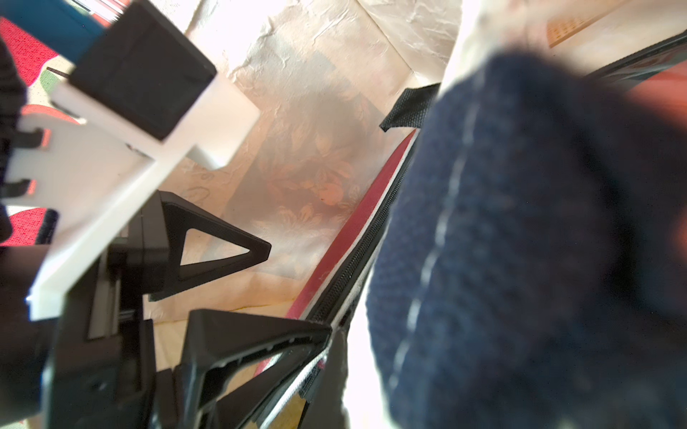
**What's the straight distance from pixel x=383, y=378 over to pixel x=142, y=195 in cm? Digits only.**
9.1

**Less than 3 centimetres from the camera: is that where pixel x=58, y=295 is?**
No

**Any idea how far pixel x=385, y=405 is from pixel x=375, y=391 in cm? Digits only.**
0.7

